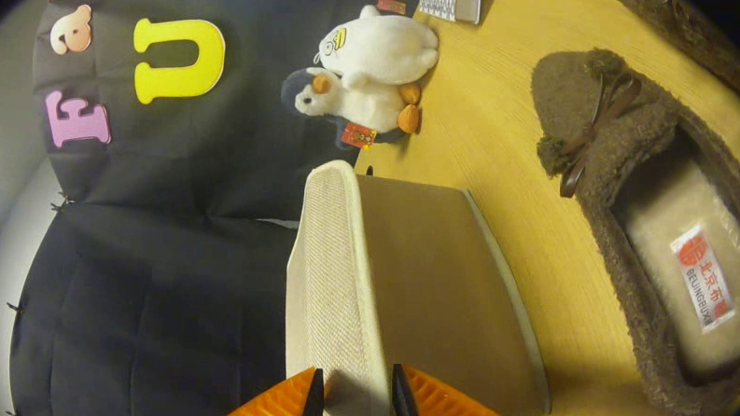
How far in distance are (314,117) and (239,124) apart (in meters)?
0.463

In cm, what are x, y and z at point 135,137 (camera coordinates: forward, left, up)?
(78.3, 76.8, 30.7)

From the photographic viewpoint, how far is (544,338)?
20.2 cm

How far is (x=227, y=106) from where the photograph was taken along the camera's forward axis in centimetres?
78.1

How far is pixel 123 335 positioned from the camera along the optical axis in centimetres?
59.7

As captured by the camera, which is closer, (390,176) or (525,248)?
(525,248)

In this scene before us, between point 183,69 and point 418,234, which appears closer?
point 418,234

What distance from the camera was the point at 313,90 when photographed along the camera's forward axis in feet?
1.459

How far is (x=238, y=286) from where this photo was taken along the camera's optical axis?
860 millimetres

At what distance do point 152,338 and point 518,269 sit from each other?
3.009 feet

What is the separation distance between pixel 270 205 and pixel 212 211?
9.30 inches

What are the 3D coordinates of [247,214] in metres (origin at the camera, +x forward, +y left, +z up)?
(1.094, 0.460, -0.021)

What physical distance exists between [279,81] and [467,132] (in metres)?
0.611

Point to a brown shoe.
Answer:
(659, 246)

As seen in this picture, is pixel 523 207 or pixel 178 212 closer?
pixel 523 207

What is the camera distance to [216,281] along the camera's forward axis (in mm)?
846

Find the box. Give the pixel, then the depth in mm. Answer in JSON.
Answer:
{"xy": [439, 293], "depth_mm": 197}

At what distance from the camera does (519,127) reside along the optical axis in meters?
0.268

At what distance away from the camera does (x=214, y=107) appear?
2.545 feet
